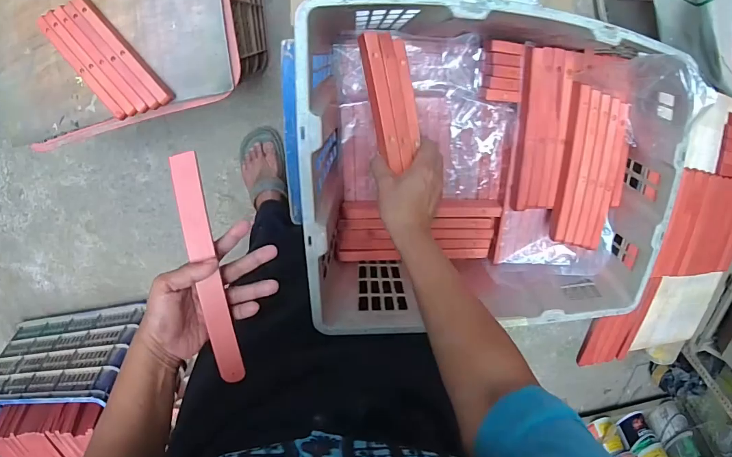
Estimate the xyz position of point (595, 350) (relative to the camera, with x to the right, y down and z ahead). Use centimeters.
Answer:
(49.0, 24.0, 76.7)

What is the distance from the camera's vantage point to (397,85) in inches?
17.92

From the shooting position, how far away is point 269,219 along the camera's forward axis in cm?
83.9

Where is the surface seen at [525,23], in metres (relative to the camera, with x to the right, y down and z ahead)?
(0.203, -0.265, 0.462)

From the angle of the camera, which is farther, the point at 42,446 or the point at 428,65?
the point at 42,446

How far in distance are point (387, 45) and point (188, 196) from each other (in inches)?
10.54

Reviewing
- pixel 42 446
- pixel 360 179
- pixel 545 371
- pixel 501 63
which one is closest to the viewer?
pixel 501 63

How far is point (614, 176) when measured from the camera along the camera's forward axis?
1.716ft

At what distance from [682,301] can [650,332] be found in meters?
0.117

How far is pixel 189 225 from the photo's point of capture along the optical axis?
1.171 feet

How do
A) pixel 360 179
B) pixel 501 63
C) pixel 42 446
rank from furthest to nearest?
pixel 42 446 > pixel 360 179 > pixel 501 63

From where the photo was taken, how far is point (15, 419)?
701 mm

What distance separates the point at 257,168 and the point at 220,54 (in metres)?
0.378

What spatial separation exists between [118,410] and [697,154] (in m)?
0.923

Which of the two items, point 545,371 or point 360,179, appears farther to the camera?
point 545,371

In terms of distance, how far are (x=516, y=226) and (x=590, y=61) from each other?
26.6 centimetres

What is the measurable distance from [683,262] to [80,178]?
137.8 centimetres

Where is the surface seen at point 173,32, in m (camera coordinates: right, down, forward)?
(-0.259, -0.283, 0.499)

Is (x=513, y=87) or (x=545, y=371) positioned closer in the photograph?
(x=513, y=87)

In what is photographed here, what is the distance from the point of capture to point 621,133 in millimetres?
488

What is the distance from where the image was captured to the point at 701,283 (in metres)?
0.740

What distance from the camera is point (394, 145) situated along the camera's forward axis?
467 mm

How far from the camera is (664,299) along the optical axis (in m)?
0.746
